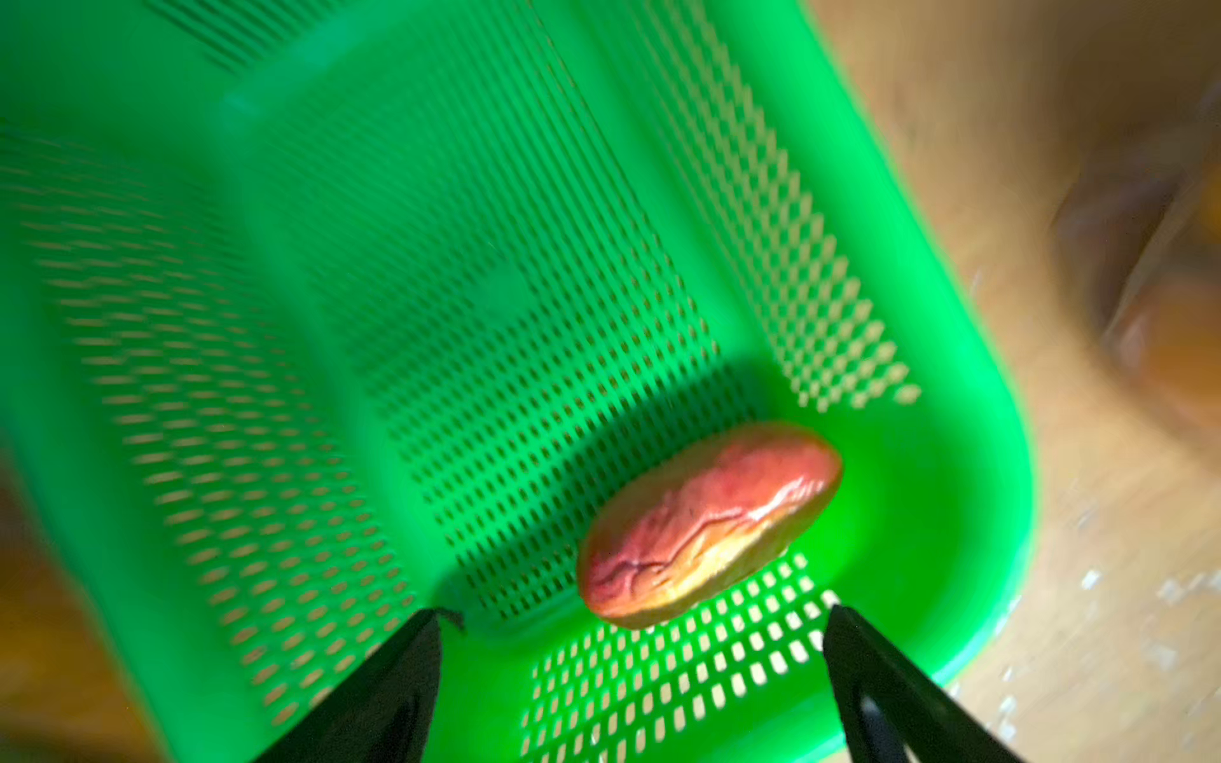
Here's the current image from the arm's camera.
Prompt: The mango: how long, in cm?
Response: 11.7 cm

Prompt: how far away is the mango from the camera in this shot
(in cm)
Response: 16.9 cm

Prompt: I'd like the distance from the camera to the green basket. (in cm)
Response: 12.4 cm

